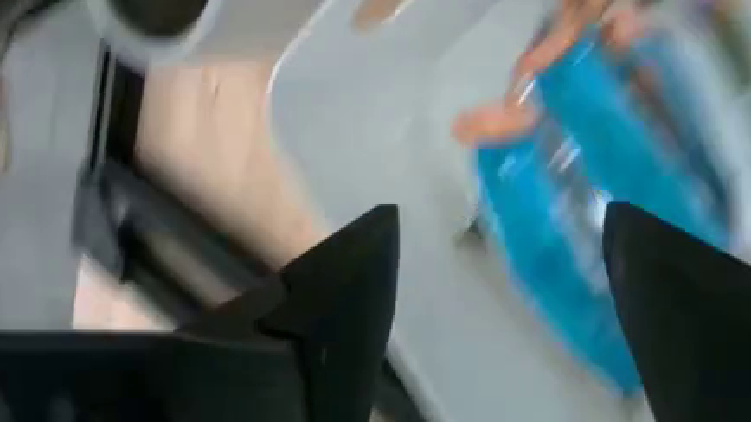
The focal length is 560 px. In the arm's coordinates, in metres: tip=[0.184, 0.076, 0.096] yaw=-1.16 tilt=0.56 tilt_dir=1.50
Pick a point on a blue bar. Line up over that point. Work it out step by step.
Blue bar: at (594, 173)
Where the gripper would land: (602, 174)
Offset right in the picture ≈ -0.003 m
Offset up in the picture ≈ 0.000 m
Picture right, in the arm's axes = (cos(yaw), sin(yaw)) = (cos(-1.16), sin(-1.16)) = (0.399, -0.917)
Picture up, in the arm's axes = (-sin(yaw), cos(yaw)) = (0.917, 0.399)
Move = offset right × picture right + offset up × picture up = -0.003 × (0.399, -0.917) + 0.000 × (0.917, 0.399) = (-0.001, 0.003) m
Goal = tip + move = (0.184, 0.076) + (-0.001, 0.003) = (0.183, 0.079) m
Distance to move = √((-0.001)² + 0.003²) = 0.003 m
Already lined up (within 0.02 m)? 0.003 < 0.02, so yes
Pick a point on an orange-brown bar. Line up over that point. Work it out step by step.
Orange-brown bar: at (578, 7)
Where the gripper would land: (602, 174)
Offset right in the picture ≈ -0.011 m
Offset up in the picture ≈ 0.053 m
Picture right, in the arm's axes = (cos(yaw), sin(yaw)) = (cos(-1.16), sin(-1.16)) = (0.399, -0.917)
Picture up, in the arm's axes = (-sin(yaw), cos(yaw)) = (0.917, 0.399)
Move = offset right × picture right + offset up × picture up = -0.011 × (0.399, -0.917) + 0.053 × (0.917, 0.399) = (0.044, 0.031) m
Goal = tip + move = (0.184, 0.076) + (0.044, 0.031) = (0.228, 0.107) m
Distance to move = √(0.044² + 0.031²) = 0.054 m
Already lined up (within 0.02 m)? 0.054 ≥ 0.02, so no
